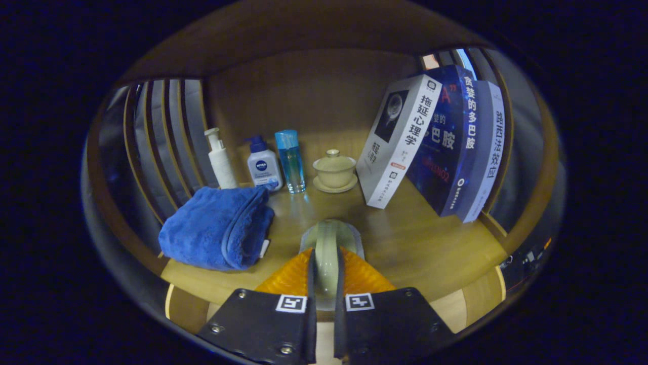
Let me know how far beyond the pale green cup located at column 326, row 253 the wooden countertop located at column 415, row 243 sits along the viewing direction. Measure in cm.

6.0 cm

The blue towel located at column 217, row 228 is how far from the camera (cm)?

16.1 cm

Does the camera see the surface at column 398, row 197 at a greater distance than the surface at column 233, row 211? Write 1 for yes and 0 for no.

1

How much distance lies between the wooden countertop located at column 415, row 243 and the blue towel located at column 217, row 228, point to point (cm)?

25.2 cm

What is the depth value of the lidded cup located at column 333, row 170 (cm)?

28.5 cm

Pick the farther one: the surface at column 419, row 207 or the surface at column 421, row 299.

the surface at column 419, row 207

Determine whether the surface at column 230, row 274 is located at a distance greater than 10 cm from the camera. Write 1 for yes and 0 for no.

1

Would the surface at column 247, row 152 be more than 20 cm from the camera in this shot? Write 1 for yes and 0 for no.

1

